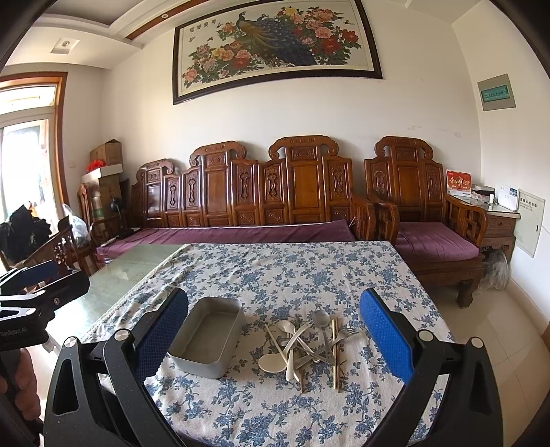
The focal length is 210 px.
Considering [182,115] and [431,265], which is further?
[182,115]

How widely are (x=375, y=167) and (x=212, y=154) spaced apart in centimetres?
129.5

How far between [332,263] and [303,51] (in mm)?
1618

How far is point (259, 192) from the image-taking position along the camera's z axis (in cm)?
159.0

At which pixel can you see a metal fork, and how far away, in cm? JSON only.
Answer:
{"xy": [347, 333], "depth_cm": 41.2}

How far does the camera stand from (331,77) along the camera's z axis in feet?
4.17

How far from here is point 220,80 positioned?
1413mm

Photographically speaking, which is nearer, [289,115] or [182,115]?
[289,115]

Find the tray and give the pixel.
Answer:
(193, 358)

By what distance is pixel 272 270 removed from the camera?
2.413 feet

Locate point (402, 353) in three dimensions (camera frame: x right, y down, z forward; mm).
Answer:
(52, 49, 63)

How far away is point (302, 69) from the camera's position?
1.28 m

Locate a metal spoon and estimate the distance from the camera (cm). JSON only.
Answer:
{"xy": [321, 317], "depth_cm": 46.8}

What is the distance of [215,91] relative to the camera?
1.46 meters

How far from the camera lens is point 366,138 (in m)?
1.39

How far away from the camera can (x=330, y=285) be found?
61.1 centimetres

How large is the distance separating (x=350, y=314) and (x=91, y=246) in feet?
6.81

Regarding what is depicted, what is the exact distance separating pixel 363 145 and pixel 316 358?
1508mm

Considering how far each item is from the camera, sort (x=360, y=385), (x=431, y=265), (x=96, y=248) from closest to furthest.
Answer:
(x=360, y=385) < (x=431, y=265) < (x=96, y=248)

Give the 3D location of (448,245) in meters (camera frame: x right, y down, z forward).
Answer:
(0.975, 0.076, 0.887)
